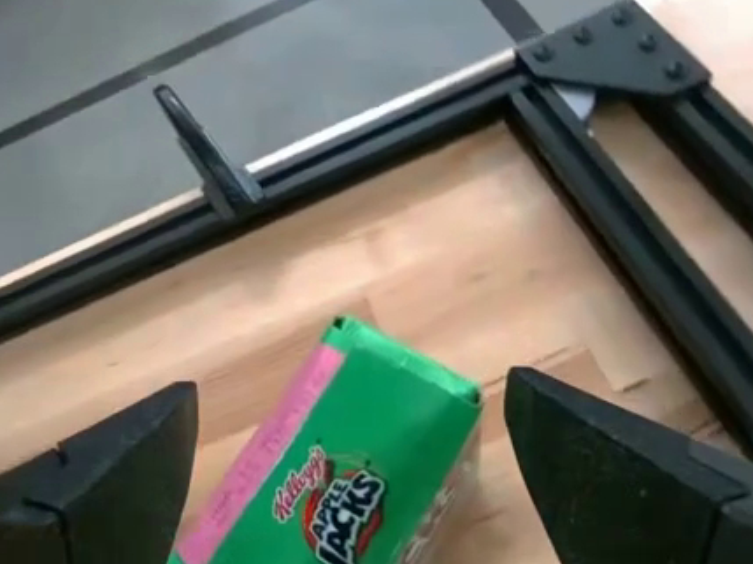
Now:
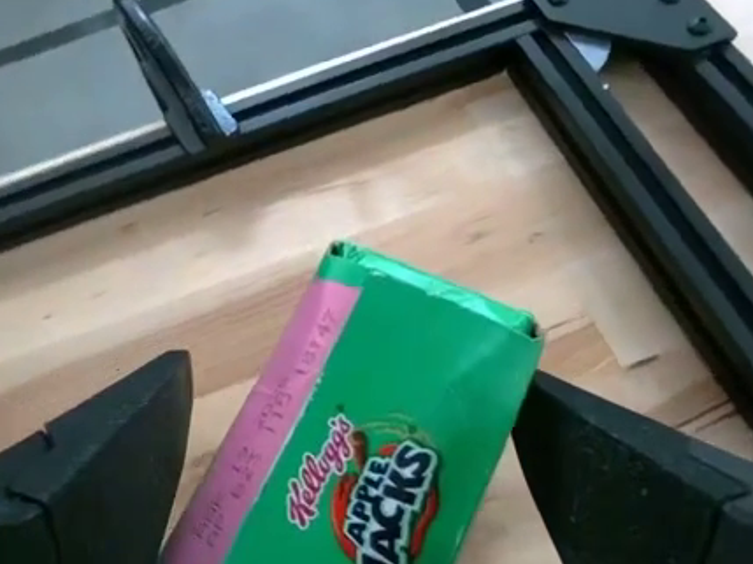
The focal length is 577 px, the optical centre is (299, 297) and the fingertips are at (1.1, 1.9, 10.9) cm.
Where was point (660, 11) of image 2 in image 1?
[640, 59]
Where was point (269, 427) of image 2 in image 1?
[269, 448]
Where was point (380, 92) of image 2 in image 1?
[389, 151]
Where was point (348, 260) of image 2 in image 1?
[344, 332]
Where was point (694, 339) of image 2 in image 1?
[680, 362]
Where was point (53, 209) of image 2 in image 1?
[113, 274]
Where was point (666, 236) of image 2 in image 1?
[647, 270]
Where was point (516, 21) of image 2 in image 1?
[509, 77]
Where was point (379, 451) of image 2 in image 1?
[341, 475]
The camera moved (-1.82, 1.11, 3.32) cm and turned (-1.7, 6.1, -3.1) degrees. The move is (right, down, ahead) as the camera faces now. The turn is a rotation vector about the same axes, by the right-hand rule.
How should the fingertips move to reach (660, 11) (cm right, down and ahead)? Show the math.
Match in image 1: (640, 59)
Lens distortion: small
Corrected for the turn = (640, 59) rotated by (1.7, -6.1, 3.1) degrees = (577, 69)
Parallax in x = 577 - 660 = -83 px
Pixels from centre = 577 - 299 = 278 px
Depth = (focal length × move right - pixels from centre × move ahead) / parallax = (577 × (-1.82) - 278 × 3.32) / (-83) = (-1050.14 - 922.96) / (-83) = -1973.1 / (-83) = 23.8 cm
Right of the camera ≈ 15.2 cm
Down from the camera ≈ -12.0 cm
From the fingertips = (right, down, depth) - fingertips = (15.2, -12.0, 23.8) - (1.1, 1.9, 10.9) = (14.1, -13.9, 12.9) cm
Between the fingers? no
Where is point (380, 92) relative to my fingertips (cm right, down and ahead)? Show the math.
Match in image 1: (389, 151)
Lens distortion: small
Corrected for the turn = (389, 151) rotated by (1.7, -6.1, 3.1) degrees = (336, 138)
Parallax in y = 138 - 92 = 46 px
Pixels from centre = 138 - 297 = -159 px
Depth = (focal length × move down - pixels from centre × move ahead) / parallax = (577 × 1.11 - (-159) × 3.32) / 46 = (640.47 - (-527.88)) / 46 = 1168.35 / 46 = 25.4 cm
Right of the camera = (x - centre x) × depth / focal length = (380 - 299) × 25.4 / 577 = 3.6 cm
Down from the camera = (y - centre y) × depth / focal length = (92 - 297) × 25.4 / 577 = -9.0 cm
From the fingertips = (right, down, depth) - fingertips = (3.6, -9.0, 25.4) - (1.1, 1.9, 10.9) = (2.5, -10.9, 14.5) cm
Between the fingers? no
